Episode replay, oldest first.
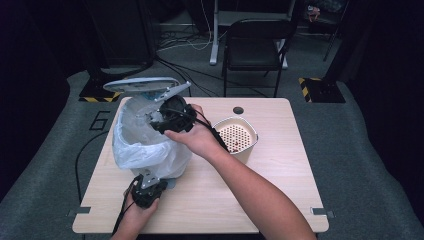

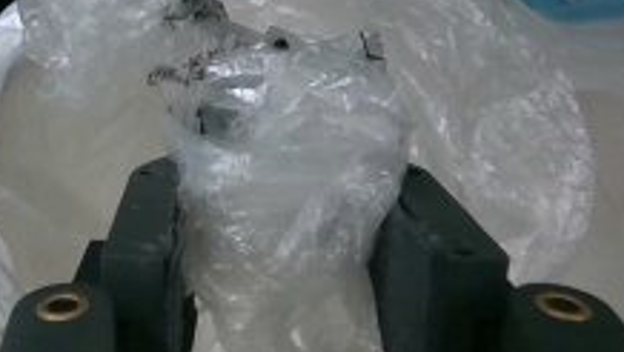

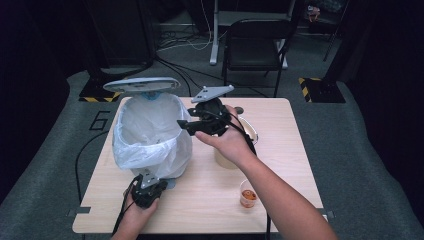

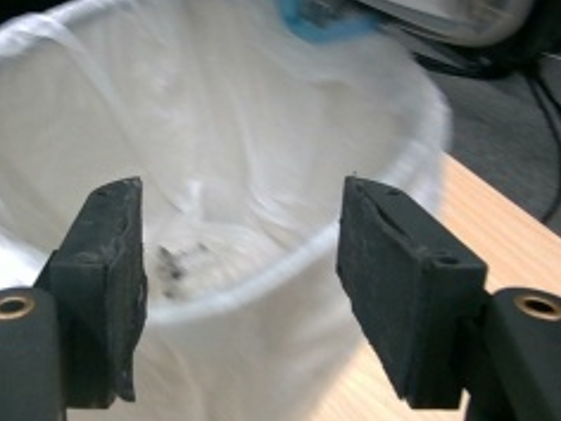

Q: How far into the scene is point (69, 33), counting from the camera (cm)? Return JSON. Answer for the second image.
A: {"estimate_cm": 12.3}
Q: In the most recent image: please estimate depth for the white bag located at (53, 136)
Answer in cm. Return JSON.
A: {"estimate_cm": 28.5}
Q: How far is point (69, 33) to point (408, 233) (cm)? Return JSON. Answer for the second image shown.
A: {"estimate_cm": 8.2}
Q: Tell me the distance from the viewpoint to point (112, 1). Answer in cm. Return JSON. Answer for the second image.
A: {"estimate_cm": 12.6}
